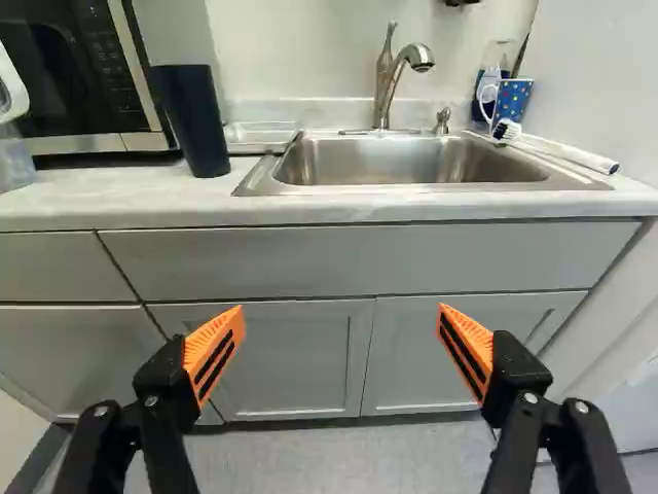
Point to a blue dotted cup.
(x=514, y=100)

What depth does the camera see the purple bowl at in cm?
I don't see any purple bowl in this image.

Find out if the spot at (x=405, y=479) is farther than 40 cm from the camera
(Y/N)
Y

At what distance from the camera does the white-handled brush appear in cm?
Around 54.1 cm

